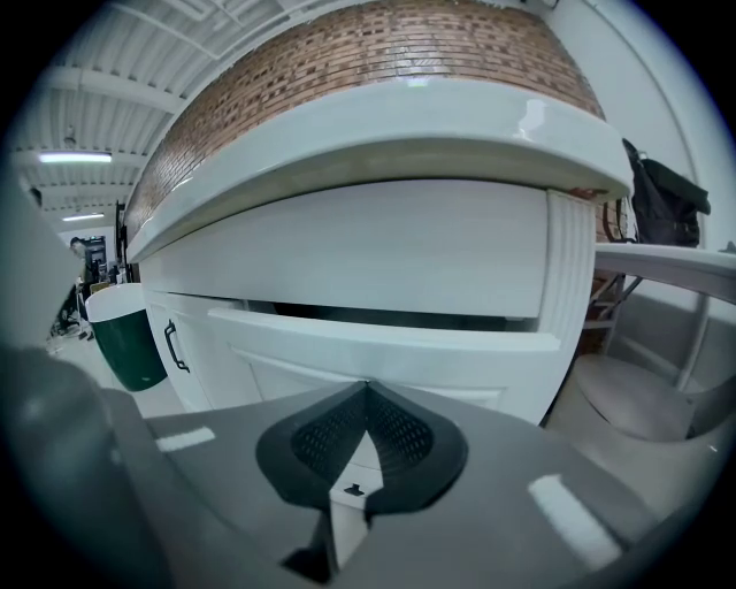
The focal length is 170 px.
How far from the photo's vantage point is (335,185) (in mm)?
104

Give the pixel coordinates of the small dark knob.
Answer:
(354, 489)

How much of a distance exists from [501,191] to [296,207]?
0.139 metres

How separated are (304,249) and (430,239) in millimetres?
90

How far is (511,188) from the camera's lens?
7.8 cm

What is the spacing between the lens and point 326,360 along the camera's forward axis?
0.116 m

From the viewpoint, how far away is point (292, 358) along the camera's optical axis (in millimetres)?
125

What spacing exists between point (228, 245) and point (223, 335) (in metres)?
0.091

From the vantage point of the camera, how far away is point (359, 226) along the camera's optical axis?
0.358ft

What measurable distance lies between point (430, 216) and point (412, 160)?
34mm

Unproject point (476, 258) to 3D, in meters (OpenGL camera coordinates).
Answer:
(0.065, 0.023, -0.095)

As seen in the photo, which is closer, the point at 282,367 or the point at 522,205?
the point at 522,205

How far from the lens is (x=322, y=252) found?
0.396ft

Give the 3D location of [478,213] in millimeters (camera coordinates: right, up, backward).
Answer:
(65, 49, -88)

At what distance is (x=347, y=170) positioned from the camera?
0.090m

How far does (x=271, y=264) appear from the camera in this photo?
0.446ft

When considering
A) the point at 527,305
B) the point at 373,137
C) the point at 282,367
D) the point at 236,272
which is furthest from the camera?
the point at 236,272

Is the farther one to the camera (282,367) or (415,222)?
(282,367)
